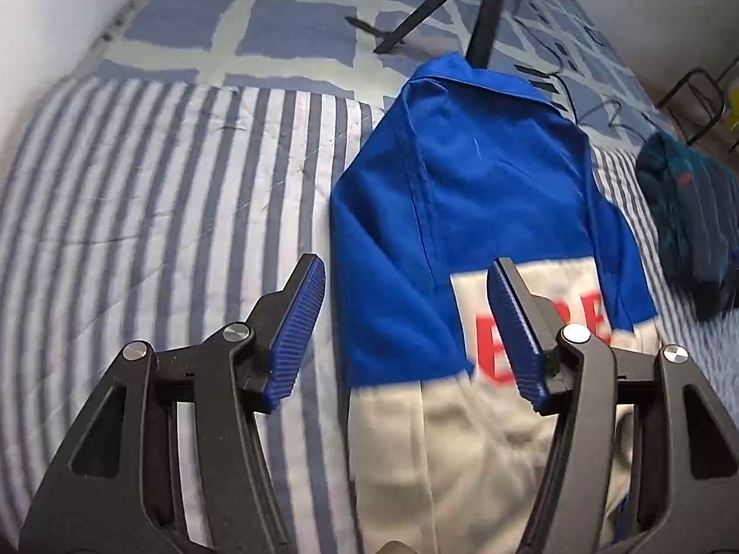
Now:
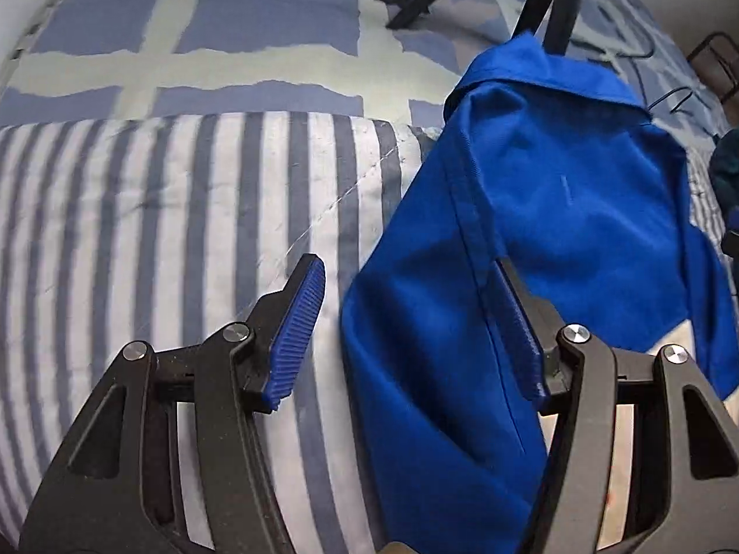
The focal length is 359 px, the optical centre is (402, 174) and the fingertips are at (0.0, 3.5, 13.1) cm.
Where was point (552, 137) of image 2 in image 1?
[469, 116]
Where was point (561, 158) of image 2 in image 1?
[476, 130]
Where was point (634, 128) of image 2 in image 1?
[541, 118]
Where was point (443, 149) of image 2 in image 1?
[392, 118]
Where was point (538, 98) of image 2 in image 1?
[459, 90]
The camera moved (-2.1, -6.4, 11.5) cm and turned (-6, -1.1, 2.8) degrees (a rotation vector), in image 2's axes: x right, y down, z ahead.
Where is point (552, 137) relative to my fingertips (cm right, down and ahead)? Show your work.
Match in image 1: (469, 116)
Lens distortion: too large to triangulate
Estimated depth ≈ 16.7 cm
Right of the camera ≈ 7.5 cm
Down from the camera ≈ -1.8 cm
Offset = (right, down, depth) - fingertips = (7.5, -1.8, 16.7) - (0.0, 3.5, 13.1) = (7.5, -5.3, 3.6) cm
Between the fingers? no
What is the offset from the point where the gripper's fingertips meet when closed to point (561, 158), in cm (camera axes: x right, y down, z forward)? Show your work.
Match in image 1: (476, 130)
Lens distortion: too large to triangulate
Estimated depth ≈ 16.9 cm
Right of the camera ≈ 8.1 cm
Down from the camera ≈ -0.8 cm
Offset = (right, down, depth) - fingertips = (8.1, -0.8, 16.9) - (0.0, 3.5, 13.1) = (8.1, -4.3, 3.8) cm
Between the fingers? no
